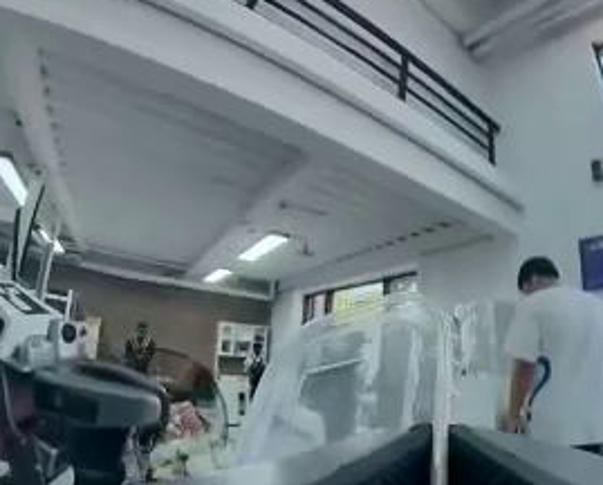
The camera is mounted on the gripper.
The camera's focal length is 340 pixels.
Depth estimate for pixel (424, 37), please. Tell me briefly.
About 3.33 m from the camera.
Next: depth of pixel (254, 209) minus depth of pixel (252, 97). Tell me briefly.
Estimated 1.76 m.
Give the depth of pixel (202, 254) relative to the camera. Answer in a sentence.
I'd say 5.87 m.
